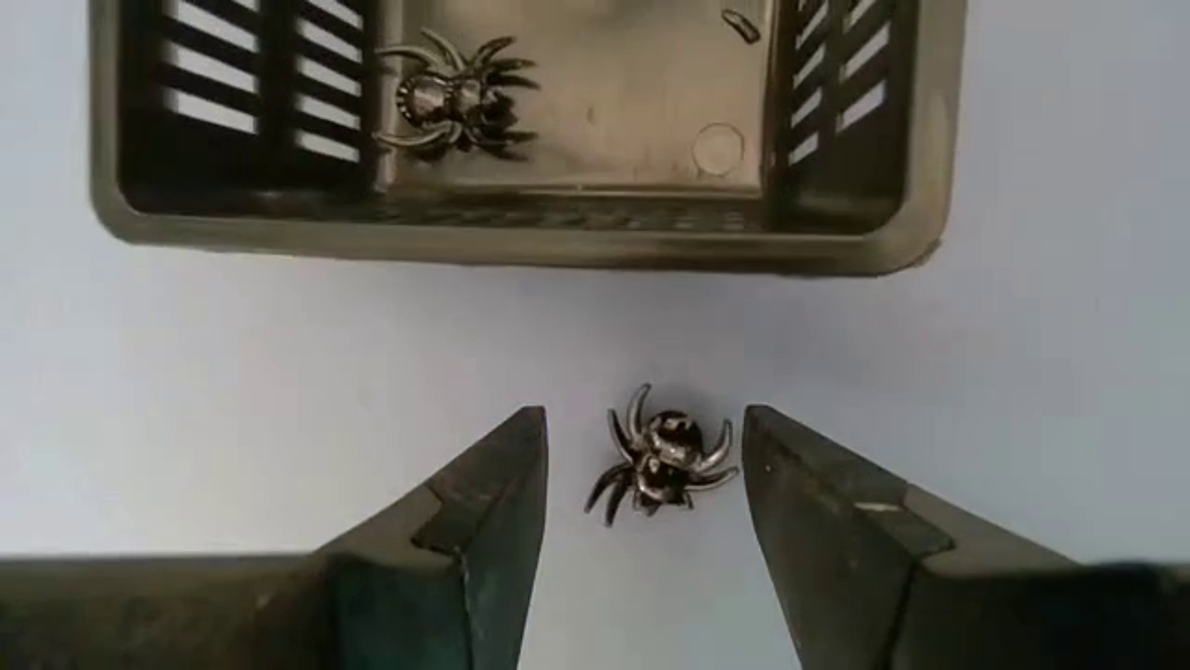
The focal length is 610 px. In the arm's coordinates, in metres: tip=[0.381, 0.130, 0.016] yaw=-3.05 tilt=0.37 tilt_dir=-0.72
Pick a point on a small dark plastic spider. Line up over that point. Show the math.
Small dark plastic spider: at (655, 458)
Spot straight below the gripper: (664, 417)
Error right in the image: about -0.002 m
Error up in the image: about -0.009 m
Image right, in the arm's axes = (cos(yaw), sin(yaw)) = (cos(-3.05), sin(-3.05)) = (-0.996, -0.091)
Image up, in the arm's axes = (-sin(yaw), cos(yaw)) = (0.091, -0.996)
Move = error right * image right + error up * image up = -0.002 * (-0.996, -0.091) + (-0.009) * (0.091, -0.996) = (0.001, 0.009) m
Target = tip + move = (0.381, 0.130) + (0.001, 0.009) = (0.382, 0.139) m
Distance to move = sqrt(0.001^2 + 0.009^2) = 0.009 m
Lined up before moving (within 0.02 m)? 0.009 < 0.02, so yes
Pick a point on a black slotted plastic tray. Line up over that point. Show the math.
Black slotted plastic tray: at (521, 235)
Spot straight below the gripper: (664, 417)
Error right in the image: about -0.012 m
Error up in the image: about 0.034 m
Image right, in the arm's axes = (cos(yaw), sin(yaw)) = (cos(-3.05), sin(-3.05)) = (-0.996, -0.091)
Image up, in the arm's axes = (-sin(yaw), cos(yaw)) = (0.091, -0.996)
Move = error right * image right + error up * image up = -0.012 * (-0.996, -0.091) + 0.034 * (0.091, -0.996) = (0.015, -0.033) m
Target = tip + move = (0.381, 0.130) + (0.015, -0.033) = (0.396, 0.097) m
Distance to move = sqrt(0.015^2 + (-0.033)^2) = 0.036 m
Lined up before moving (within 0.02 m)? 0.036 >= 0.02, so no
